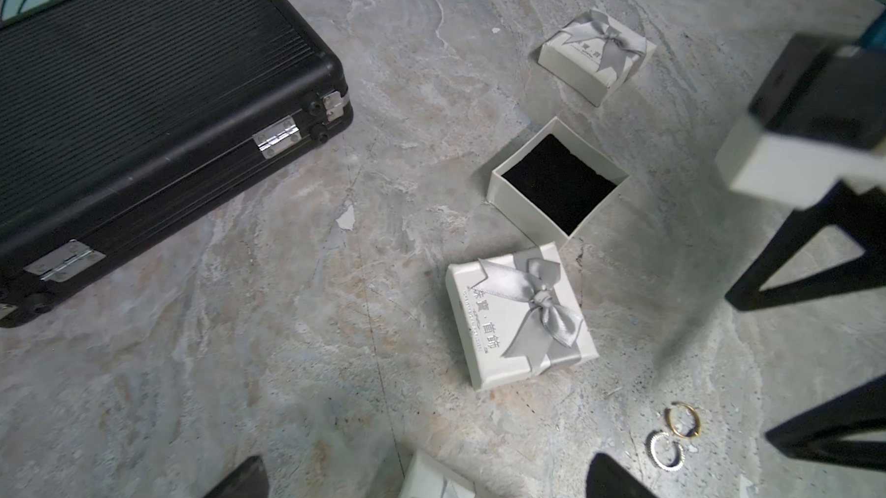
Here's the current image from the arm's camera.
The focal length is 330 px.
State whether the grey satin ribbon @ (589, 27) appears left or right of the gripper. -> Right.
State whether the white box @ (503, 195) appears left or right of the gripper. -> Right.
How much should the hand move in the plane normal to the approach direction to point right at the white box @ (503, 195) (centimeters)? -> Go 5.9 cm right and 2.5 cm up.
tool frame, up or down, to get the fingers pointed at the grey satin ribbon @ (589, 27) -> You'd move up.
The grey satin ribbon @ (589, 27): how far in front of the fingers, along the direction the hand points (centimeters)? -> Around 31.0 cm forward.
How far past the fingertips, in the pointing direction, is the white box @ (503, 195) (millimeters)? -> Close to 190 mm.
